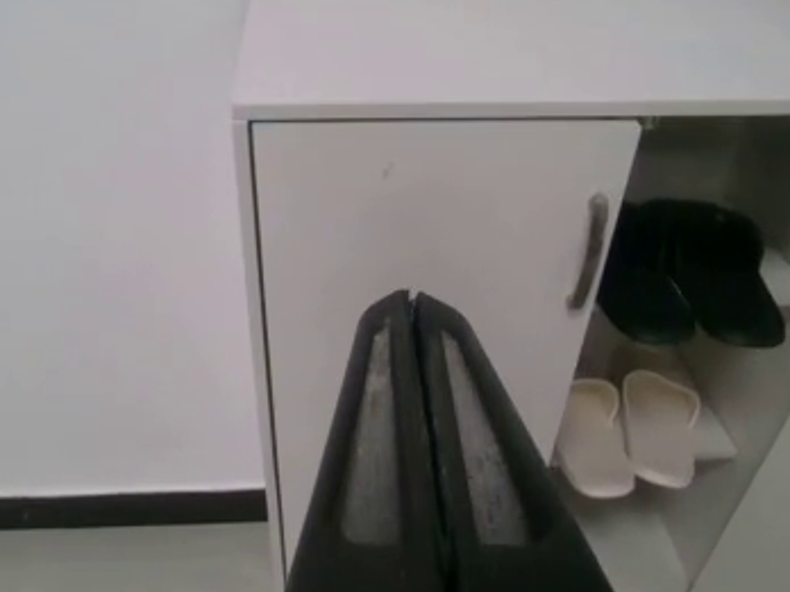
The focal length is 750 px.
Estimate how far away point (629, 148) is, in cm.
44.6
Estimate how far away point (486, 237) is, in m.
0.477
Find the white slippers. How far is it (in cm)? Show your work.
Position in the image: (634, 432)
Edge pixels: (625, 429), (695, 429)
Apparent size = 695 - 625 = 70 px
Physical size ≈ 7.3 cm
Distance from the camera = focal length · physical size / apparent size = 750 · 7.3 / 70 = 78.2 cm
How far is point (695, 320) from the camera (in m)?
0.592
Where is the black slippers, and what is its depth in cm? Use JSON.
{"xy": [695, 296], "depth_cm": 61.1}
